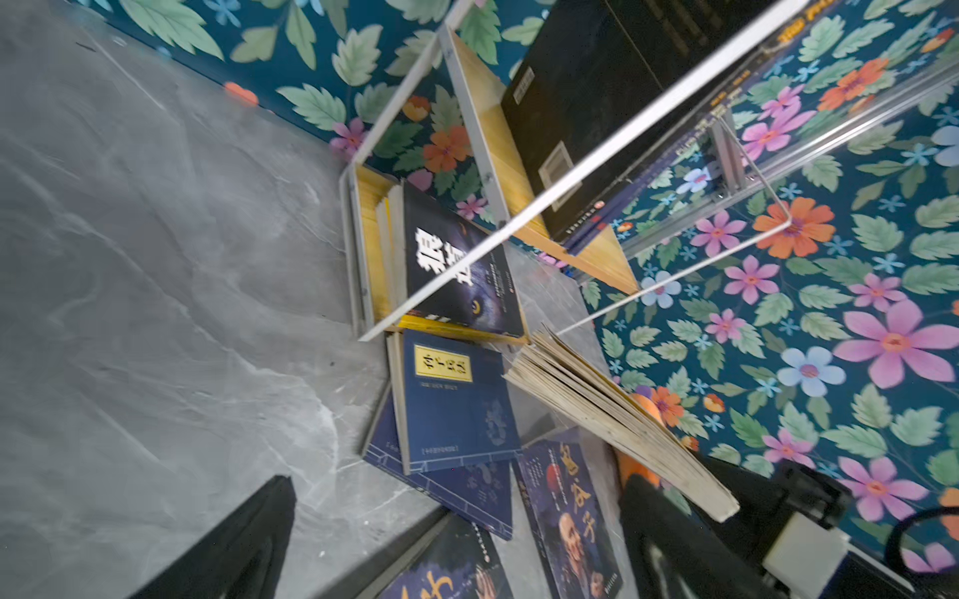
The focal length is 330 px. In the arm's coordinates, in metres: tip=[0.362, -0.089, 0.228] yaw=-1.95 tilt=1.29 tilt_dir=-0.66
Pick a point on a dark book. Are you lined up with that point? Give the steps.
Dark book: pixel (471, 489)
Going straight down, the gripper lands at: (224, 563)
Error right in the image: about 0.198 m
Error up in the image: about 0.066 m
Image right, in the arm's axes = (cos(yaw), sin(yaw)) = (cos(-1.95), sin(-1.95)) = (-0.370, -0.929)
Image up, in the arm's axes = (-sin(yaw), cos(yaw)) = (0.929, -0.370)
Move = error right * image right + error up * image up = 0.198 * (-0.370, -0.929) + 0.066 * (0.929, -0.370) = (-0.012, -0.208) m
Target = tip + move = (0.362, -0.089) + (-0.012, -0.208) = (0.350, -0.297) m
Distance to move = sqrt((-0.012)^2 + (-0.208)^2) = 0.208 m
Lined up (within 0.02 m)? 0.208 >= 0.02, so no
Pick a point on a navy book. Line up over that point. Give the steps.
Navy book: pixel (451, 398)
Going straight down, the gripper lands at: (224, 563)
Error right in the image: about 0.160 m
Error up in the image: about 0.144 m
Image right, in the arm's axes = (cos(yaw), sin(yaw)) = (cos(-1.95), sin(-1.95)) = (-0.370, -0.929)
Image up, in the arm's axes = (-sin(yaw), cos(yaw)) = (0.929, -0.370)
Move = error right * image right + error up * image up = 0.160 * (-0.370, -0.929) + 0.144 * (0.929, -0.370) = (0.075, -0.202) m
Target = tip + move = (0.362, -0.089) + (0.075, -0.202) = (0.437, -0.291) m
Distance to move = sqrt(0.075^2 + (-0.202)^2) = 0.215 m
Lined up before moving (within 0.02 m)? 0.215 >= 0.02, so no
